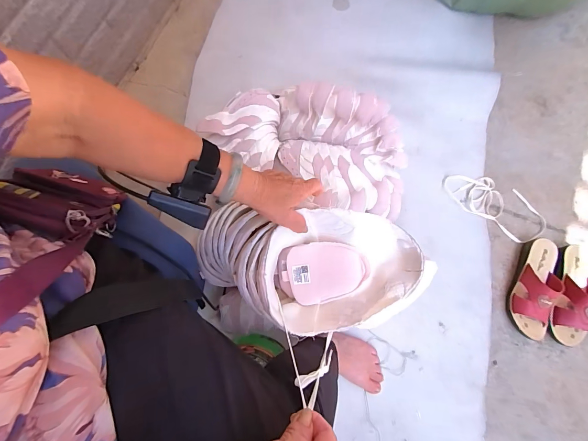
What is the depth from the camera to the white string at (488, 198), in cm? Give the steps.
Opposite edges: (446, 176), (541, 235)
Real size across the view ≈ 27.6 cm
Size in pixels = √((541 − 446)² + (235 − 176)²) = 112 px
Focal length ≈ 300 px
Distance from the camera = focal length × real size ÷ size in pixels = 300 × 27.6 ÷ 112 = 73.9 cm
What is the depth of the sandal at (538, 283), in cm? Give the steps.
Opposite edges: (551, 240), (523, 334)
Real size across the view ≈ 22.0 cm
Size in pixels = √((551 − 523)² + (334 − 240)²) = 98 px
Distance from the camera = focal length × real size ÷ size in pixels = 300 × 22.0 ÷ 98 = 67.3 cm
